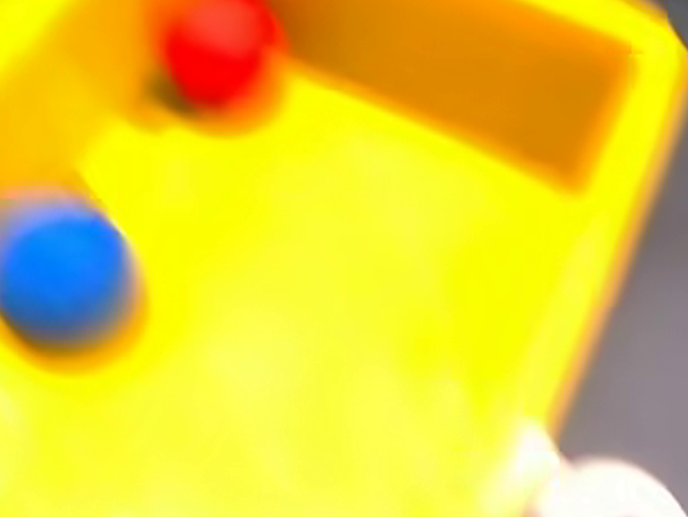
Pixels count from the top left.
Operator: Tell me the distance from the viewpoint to the point at [607, 211]. [centimeters] A rough figure will do. Leave out the unit.
Robot: 17
Operator: Tell me the distance from the viewpoint to the red ball at [219, 39]. [centimeters] A rough figure will do. Leave out the unit.
Robot: 23
Operator: Tell me the distance from the viewpoint to the point at [400, 260]. [centimeters] A rough figure will do. Leave out the unit.
Robot: 22
Operator: Tell me the distance from the viewpoint to the blue ball at [55, 265]. [centimeters] A rough figure will do. Leave out the unit.
Robot: 19
Operator: Tell me the distance from the viewpoint to the point at [140, 59]. [centimeters] A rough figure will do. Leave out the unit.
Robot: 24
Operator: Tell me the distance from the viewpoint to the point at [163, 382]. [centimeters] A rough figure will do. Leave out the unit.
Robot: 21
Operator: From this vantage point, how far off is the point at [265, 23]? [centimeters] A rough figure will do. Leave out the unit.
Robot: 24
